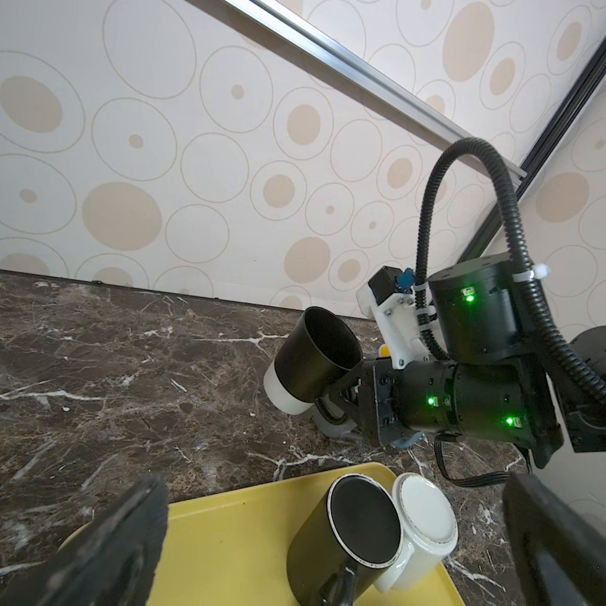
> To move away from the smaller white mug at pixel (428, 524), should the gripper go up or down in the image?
Up.
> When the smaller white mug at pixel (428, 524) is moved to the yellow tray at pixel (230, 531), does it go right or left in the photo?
Left.
